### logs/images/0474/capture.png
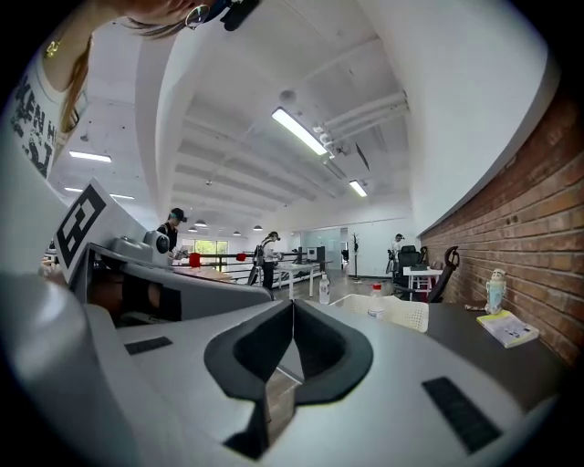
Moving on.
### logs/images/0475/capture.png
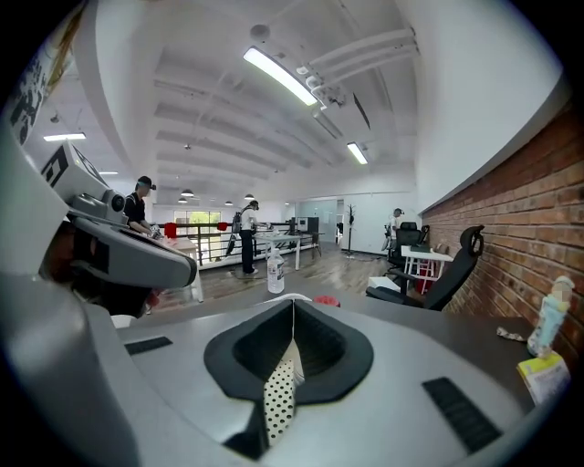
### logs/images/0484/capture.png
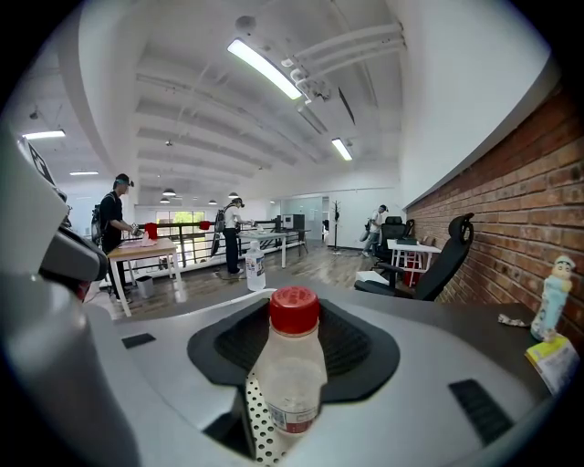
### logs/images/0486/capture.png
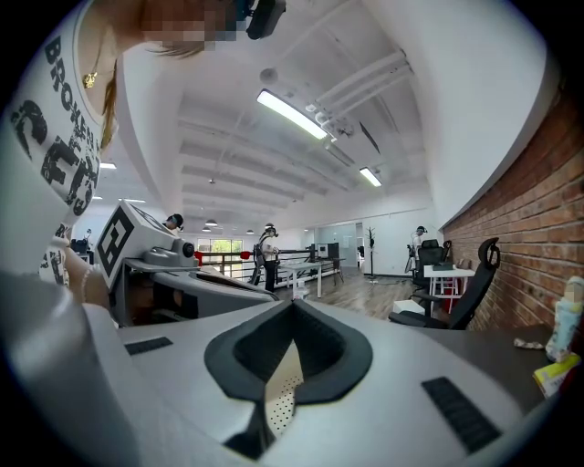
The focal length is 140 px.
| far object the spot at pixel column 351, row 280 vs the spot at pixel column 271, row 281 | the spot at pixel column 351, row 280 |
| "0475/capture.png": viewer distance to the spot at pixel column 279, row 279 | 0.59 m |
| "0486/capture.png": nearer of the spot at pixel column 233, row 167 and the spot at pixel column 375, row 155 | the spot at pixel column 375, row 155 |
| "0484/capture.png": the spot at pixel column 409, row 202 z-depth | 2.31 m |
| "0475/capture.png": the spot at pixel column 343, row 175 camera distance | 4.85 m |
